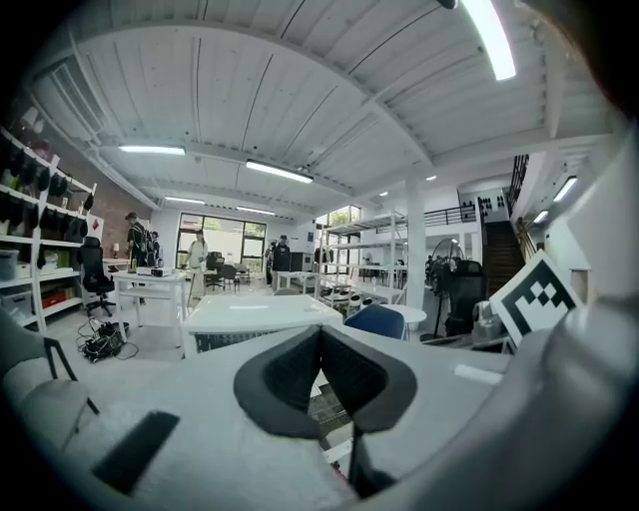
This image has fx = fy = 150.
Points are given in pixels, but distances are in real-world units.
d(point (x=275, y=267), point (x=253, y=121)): 281 cm.
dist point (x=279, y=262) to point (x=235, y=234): 220 cm.
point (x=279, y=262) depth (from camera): 337 cm.
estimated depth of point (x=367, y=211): 526 cm.
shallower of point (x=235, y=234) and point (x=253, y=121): Point (x=253, y=121).
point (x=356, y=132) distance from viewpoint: 182 cm.
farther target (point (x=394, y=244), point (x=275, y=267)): Point (x=275, y=267).
